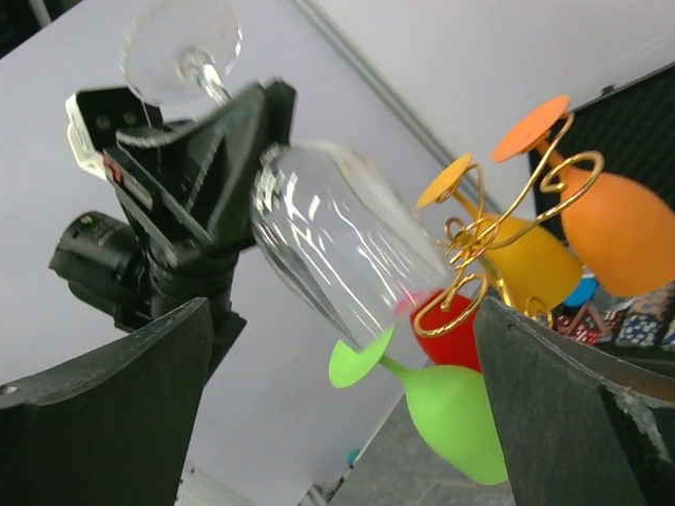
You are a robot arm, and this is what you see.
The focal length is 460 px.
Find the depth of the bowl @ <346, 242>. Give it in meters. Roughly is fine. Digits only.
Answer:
0.18
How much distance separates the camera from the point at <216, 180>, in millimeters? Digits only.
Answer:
234
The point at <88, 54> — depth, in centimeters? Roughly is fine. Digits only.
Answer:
81
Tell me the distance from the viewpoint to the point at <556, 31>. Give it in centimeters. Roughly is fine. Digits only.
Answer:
66
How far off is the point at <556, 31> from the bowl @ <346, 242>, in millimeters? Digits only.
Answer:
661
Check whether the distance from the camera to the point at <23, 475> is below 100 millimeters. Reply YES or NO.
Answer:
YES
